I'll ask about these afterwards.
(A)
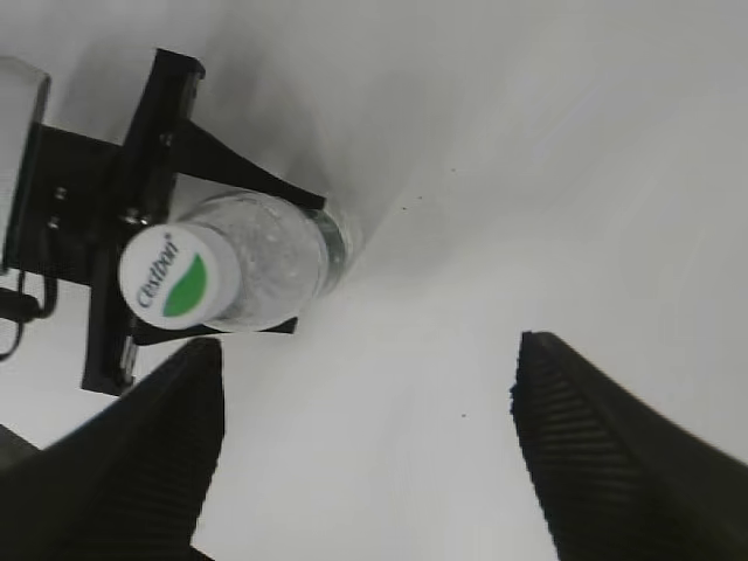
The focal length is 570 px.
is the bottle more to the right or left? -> left
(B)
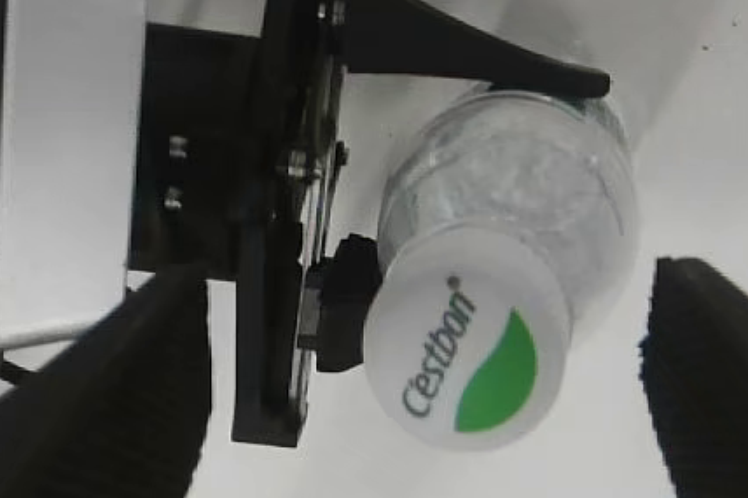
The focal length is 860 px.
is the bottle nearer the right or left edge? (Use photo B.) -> right
